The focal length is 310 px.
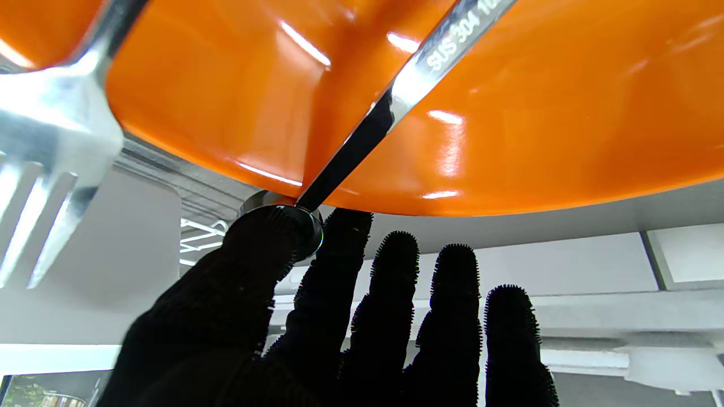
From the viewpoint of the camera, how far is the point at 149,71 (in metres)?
0.068

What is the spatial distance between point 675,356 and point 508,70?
0.941 feet

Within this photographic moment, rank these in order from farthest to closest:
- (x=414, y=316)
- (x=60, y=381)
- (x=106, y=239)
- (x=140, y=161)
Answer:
(x=60, y=381) → (x=414, y=316) → (x=140, y=161) → (x=106, y=239)

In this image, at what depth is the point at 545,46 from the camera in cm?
8.8

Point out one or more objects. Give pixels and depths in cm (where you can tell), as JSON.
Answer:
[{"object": "steel utensil", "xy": [430, 63]}, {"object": "fork", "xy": [50, 142], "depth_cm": 6.4}, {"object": "plate", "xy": [509, 142], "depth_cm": 10.1}]

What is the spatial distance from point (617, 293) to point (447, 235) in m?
0.151

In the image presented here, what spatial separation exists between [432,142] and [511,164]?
0.088ft

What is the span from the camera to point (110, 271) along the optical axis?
0.137 meters

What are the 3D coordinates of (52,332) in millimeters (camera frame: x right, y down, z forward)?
(-111, 43, 111)

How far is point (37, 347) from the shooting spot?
10.8 centimetres

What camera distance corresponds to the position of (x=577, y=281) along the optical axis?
0.286m

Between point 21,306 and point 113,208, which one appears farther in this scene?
point 113,208

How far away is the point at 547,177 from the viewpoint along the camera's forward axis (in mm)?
99

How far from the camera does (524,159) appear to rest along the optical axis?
10.0 cm

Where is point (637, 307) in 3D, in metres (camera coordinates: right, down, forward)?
(0.238, 0.077, 0.257)

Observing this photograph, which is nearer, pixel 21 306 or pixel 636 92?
pixel 636 92

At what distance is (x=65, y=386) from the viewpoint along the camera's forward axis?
72.8cm
